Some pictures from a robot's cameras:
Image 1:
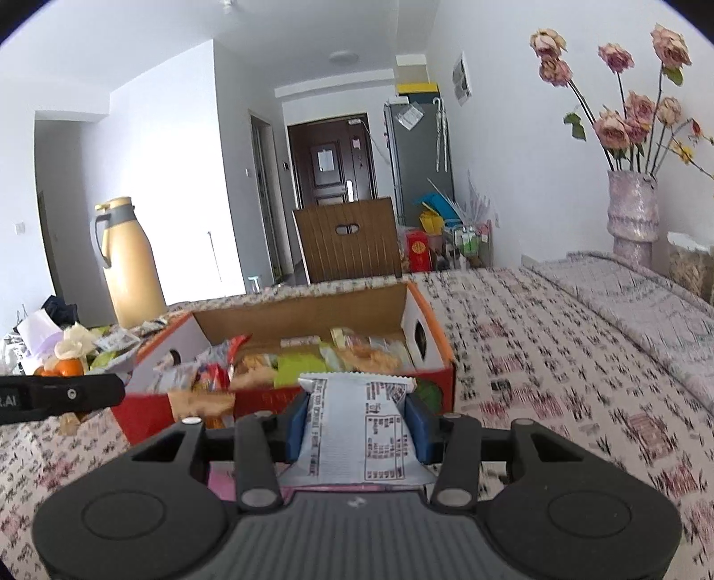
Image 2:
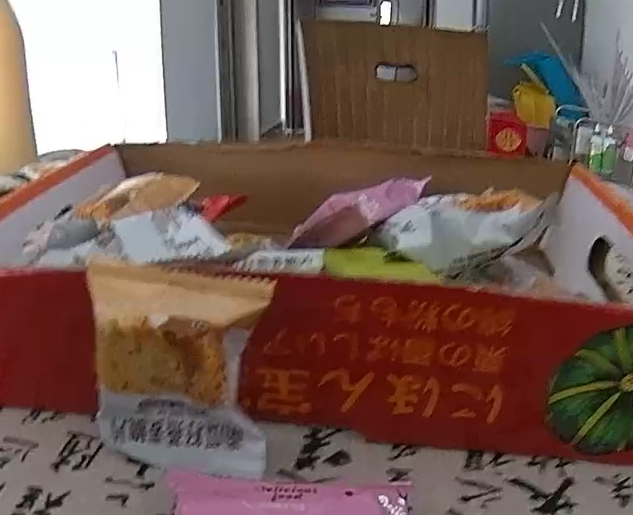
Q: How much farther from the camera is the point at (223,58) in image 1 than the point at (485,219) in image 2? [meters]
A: 1.98 m
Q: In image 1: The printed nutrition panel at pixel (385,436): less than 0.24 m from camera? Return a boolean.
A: true
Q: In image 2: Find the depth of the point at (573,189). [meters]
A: 0.37 m
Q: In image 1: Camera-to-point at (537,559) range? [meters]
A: 0.04 m
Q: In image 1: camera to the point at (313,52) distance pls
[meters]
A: 2.78 m
